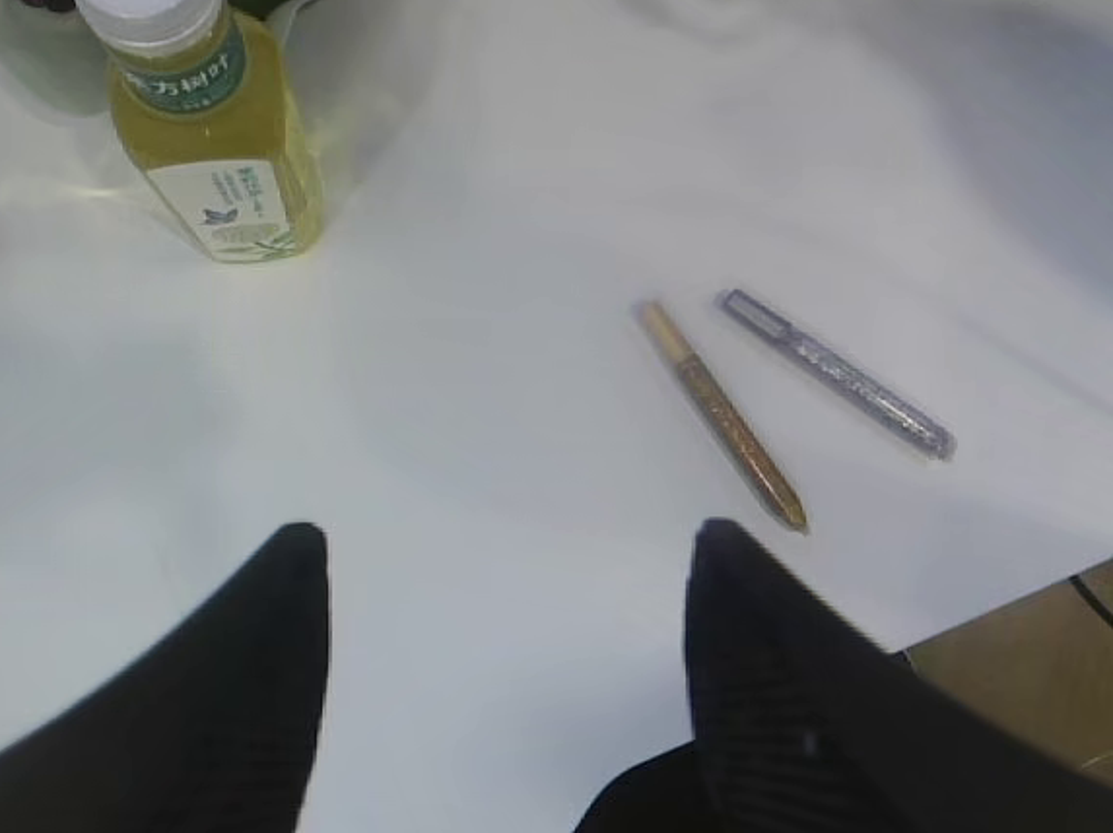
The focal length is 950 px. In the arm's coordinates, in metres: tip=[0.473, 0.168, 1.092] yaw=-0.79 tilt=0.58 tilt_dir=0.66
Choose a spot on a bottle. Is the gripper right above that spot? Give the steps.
Bottle: at (204, 109)
Spot straight below the gripper: (443, 548)
Gap right in the picture ~ -0.086 m
Gap up in the picture ~ 0.144 m
Picture right, in the arm's axes = (cos(yaw), sin(yaw)) = (cos(-0.79), sin(-0.79)) = (0.704, -0.710)
Picture up, in the arm's axes = (-sin(yaw), cos(yaw)) = (0.710, 0.704)
Move = gap right * picture right + gap up * picture up = -0.086 * (0.704, -0.710) + 0.144 * (0.710, 0.704) = (0.042, 0.162) m
Target = tip + move = (0.473, 0.168) + (0.042, 0.162) = (0.515, 0.330) m
Length of the move = sqrt(0.042**2 + 0.162**2) = 0.167 m
Lined up (within 0.02 m)? 0.167 >= 0.02, so no
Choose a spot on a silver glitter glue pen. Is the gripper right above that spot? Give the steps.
Silver glitter glue pen: at (812, 356)
Spot straight below the gripper: (443, 548)
Gap right in the picture ~ 0.177 m
Gap up in the picture ~ 0.092 m
Picture right, in the arm's axes = (cos(yaw), sin(yaw)) = (cos(-0.79), sin(-0.79)) = (0.704, -0.710)
Picture up, in the arm's axes = (-sin(yaw), cos(yaw)) = (0.710, 0.704)
Move = gap right * picture right + gap up * picture up = 0.177 * (0.704, -0.710) + 0.092 * (0.710, 0.704) = (0.190, -0.061) m
Target = tip + move = (0.473, 0.168) + (0.190, -0.061) = (0.663, 0.107) m
Length of the move = sqrt(0.190**2 + (-0.061)**2) = 0.200 m
Lined up (within 0.02 m)? 0.200 >= 0.02, so no
